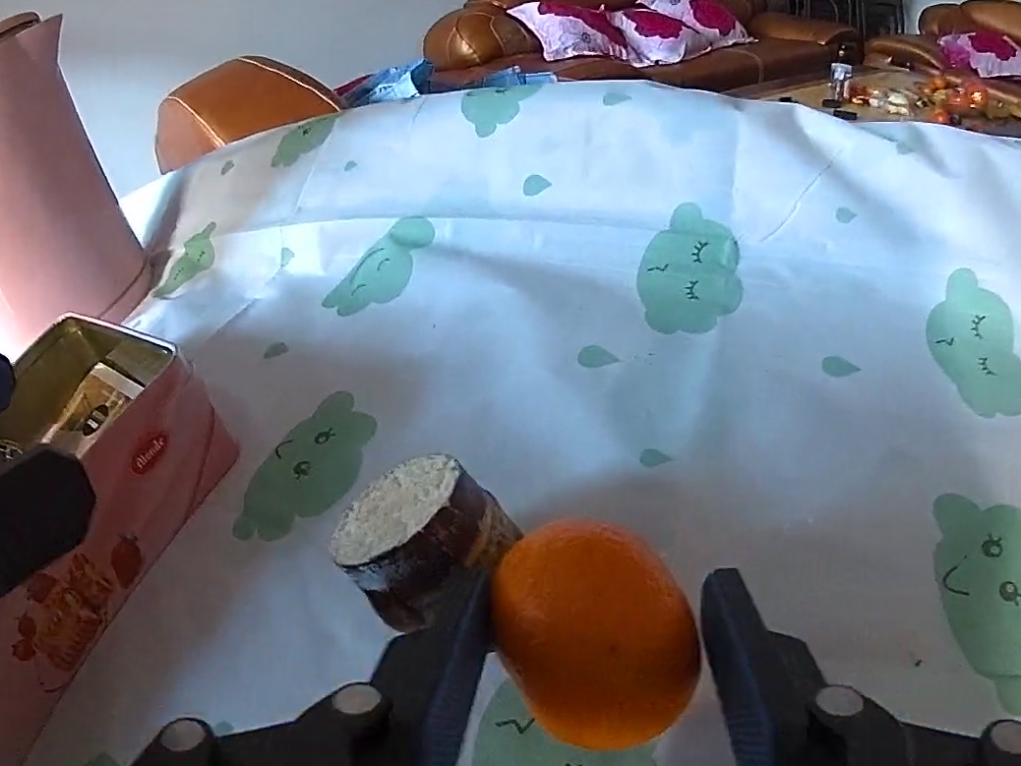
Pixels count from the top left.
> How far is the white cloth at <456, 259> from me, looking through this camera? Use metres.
0.260 m
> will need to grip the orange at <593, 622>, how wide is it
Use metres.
0.034 m
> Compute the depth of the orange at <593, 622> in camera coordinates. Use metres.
0.099 m
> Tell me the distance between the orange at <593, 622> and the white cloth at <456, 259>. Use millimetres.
205 mm
